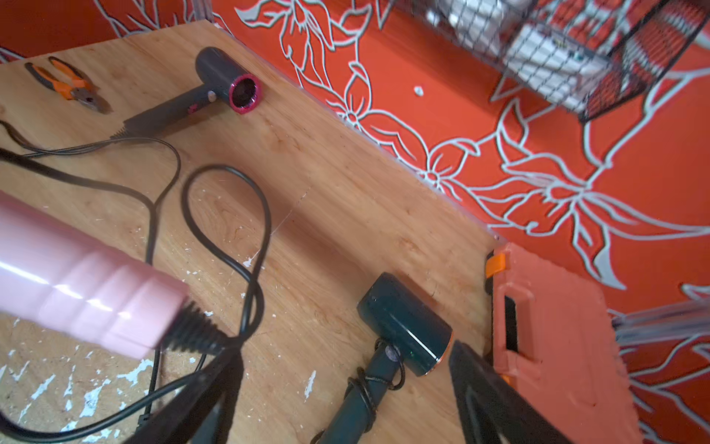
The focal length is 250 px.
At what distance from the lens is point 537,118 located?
1.316 ft

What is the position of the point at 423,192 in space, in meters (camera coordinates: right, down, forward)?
(0.163, -0.048, 0.535)

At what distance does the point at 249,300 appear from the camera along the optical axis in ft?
1.09

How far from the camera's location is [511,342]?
1.206 ft

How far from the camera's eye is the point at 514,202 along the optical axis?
1.627 ft

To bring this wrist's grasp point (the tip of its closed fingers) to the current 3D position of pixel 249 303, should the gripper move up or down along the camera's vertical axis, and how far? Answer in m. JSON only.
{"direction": "down", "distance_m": 0.058}

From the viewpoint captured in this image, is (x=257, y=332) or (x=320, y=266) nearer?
(x=257, y=332)

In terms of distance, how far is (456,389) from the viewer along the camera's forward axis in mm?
92

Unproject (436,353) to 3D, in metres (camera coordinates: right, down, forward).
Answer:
(0.109, 0.155, 0.301)

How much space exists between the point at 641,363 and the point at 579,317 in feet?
0.65

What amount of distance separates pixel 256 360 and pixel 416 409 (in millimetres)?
216

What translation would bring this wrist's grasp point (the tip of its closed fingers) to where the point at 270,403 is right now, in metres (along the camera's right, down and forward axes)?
(-0.090, 0.154, 0.196)

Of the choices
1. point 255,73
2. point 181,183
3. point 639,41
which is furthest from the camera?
point 255,73

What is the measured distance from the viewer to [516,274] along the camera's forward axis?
1.344ft

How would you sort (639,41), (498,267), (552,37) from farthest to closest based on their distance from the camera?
(498,267)
(639,41)
(552,37)

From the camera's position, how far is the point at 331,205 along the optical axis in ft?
1.50

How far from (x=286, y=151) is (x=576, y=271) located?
2.057ft

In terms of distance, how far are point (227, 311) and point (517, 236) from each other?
1.859 feet

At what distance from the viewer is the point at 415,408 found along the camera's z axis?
327 mm

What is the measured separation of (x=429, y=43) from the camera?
1.409 ft

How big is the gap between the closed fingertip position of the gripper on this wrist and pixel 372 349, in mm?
286

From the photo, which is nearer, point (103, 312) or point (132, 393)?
point (103, 312)

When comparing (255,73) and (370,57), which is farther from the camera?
(255,73)

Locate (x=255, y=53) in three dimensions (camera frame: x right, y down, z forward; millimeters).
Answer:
(-241, -399, 653)

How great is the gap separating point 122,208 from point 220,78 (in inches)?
10.48

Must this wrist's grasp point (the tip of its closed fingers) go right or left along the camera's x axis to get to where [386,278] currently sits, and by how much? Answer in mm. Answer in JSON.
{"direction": "right", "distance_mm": 52}

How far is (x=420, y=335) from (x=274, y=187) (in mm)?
319
